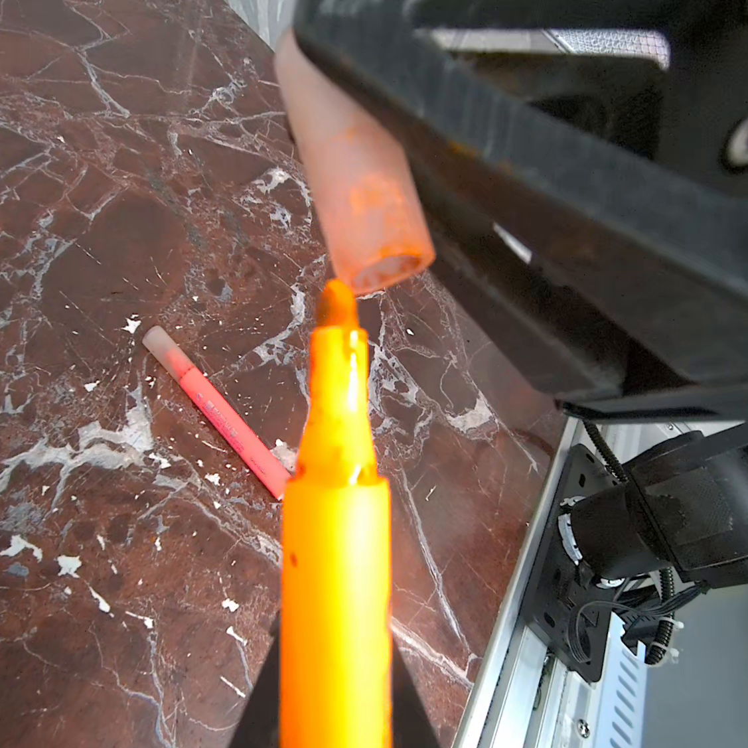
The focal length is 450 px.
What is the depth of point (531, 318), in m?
0.081
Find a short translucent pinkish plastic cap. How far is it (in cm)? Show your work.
Pixel: (354, 171)
Edges: (303, 169), (396, 141)
Span in the image = √((396 − 303)² + (169 − 141)²) = 97 px
True span ≈ 1.5 cm
Distance = focal length × true span / span in the image = 450 × 1.5 / 97 = 7.0 cm
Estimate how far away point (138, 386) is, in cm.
27.6
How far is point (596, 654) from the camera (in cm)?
32.5
